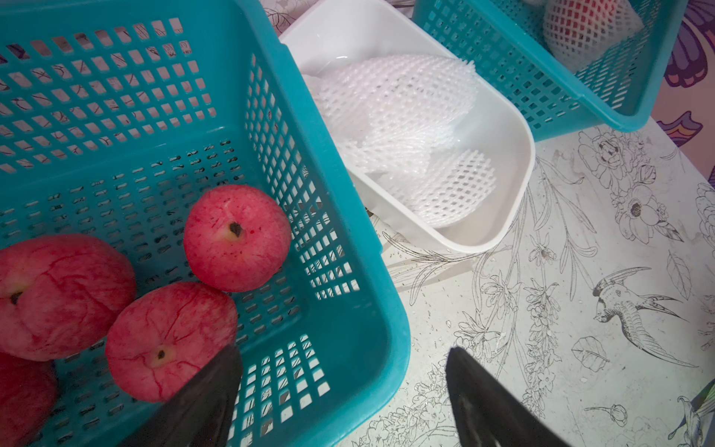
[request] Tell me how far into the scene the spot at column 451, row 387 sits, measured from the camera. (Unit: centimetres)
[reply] 9.3 centimetres
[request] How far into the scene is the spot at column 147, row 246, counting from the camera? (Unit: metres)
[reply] 0.205 metres
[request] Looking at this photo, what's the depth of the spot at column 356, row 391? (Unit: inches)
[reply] 4.8 inches
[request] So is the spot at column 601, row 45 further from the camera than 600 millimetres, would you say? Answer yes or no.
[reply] No
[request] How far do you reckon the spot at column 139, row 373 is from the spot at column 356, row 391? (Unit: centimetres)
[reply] 11.8 centimetres
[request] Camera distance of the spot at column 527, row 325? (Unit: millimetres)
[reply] 265 millimetres
